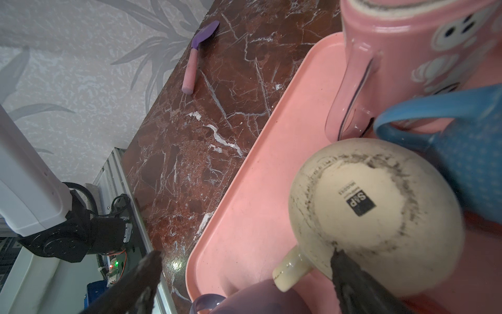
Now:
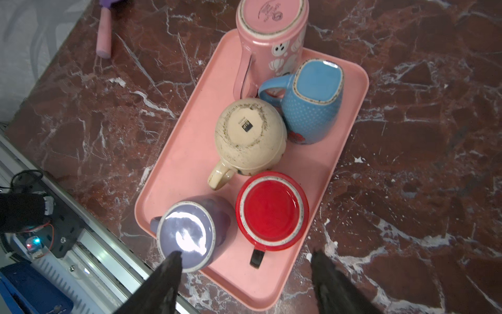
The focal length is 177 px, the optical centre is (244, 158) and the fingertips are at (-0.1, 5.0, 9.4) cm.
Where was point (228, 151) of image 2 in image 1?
[313, 245]
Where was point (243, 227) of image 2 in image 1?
out of view
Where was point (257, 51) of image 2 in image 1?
[387, 48]
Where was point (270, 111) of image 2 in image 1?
[423, 174]
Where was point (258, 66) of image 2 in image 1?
[382, 79]
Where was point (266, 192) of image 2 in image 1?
out of view
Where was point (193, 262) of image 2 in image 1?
out of view
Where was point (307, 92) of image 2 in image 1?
out of view
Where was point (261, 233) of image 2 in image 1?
out of view
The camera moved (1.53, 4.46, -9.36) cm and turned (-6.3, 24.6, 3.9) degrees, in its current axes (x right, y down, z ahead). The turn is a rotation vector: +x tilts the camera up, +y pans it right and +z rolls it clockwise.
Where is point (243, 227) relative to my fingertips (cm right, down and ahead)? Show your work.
In image 1: out of view, so can't triangulate
Depth ≈ 19.8 cm
Right of the camera ≈ -0.1 cm
Down from the camera ≈ 7.2 cm
From the fingertips = (right, down, depth) - fingertips = (-0.1, 7.2, 19.8) - (-0.1, 5.0, 9.4) = (0.0, 2.2, 10.4) cm
Is that point where the fingertips would close? no
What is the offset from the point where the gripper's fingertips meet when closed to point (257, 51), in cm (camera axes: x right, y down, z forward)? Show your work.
In image 1: (387, 48)
Lens distortion: small
Without the rotation = (387, 48) rotated by (6.3, -24.6, -3.9) degrees = (288, 39)
Shift in x = 288 - 257 = 31 px
Pixels from centre = 288 - 244 = 44 px
Depth = (focal length * move right - pixels from centre * move ahead) / shift = (177 * 1.53 - 44 * (-9.36)) / 31 = (270.81 - (-411.84)) / 31 = 682.65 / 31 = 22.0 cm
Right of the camera ≈ 1.6 cm
Down from the camera ≈ -12.5 cm
From the fingertips = (right, down, depth) - fingertips = (1.6, -12.5, 22.0) - (-0.1, 5.0, 9.4) = (1.7, -17.5, 12.6) cm
Is that point where the fingertips would close? no
